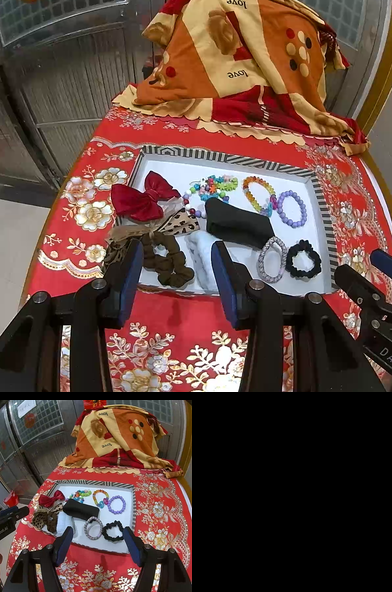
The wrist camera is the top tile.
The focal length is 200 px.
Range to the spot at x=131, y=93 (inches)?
~19.3 inches

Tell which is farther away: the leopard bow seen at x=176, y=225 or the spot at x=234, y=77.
The spot at x=234, y=77

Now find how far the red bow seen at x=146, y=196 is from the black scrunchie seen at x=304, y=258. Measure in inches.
~10.4 inches

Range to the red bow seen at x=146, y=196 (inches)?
~11.1 inches

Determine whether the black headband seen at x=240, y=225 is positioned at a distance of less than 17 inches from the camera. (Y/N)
Y

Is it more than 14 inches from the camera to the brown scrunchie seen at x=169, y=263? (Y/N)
N

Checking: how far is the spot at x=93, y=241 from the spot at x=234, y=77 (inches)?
~19.8 inches

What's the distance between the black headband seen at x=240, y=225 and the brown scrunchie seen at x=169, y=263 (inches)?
~4.1 inches

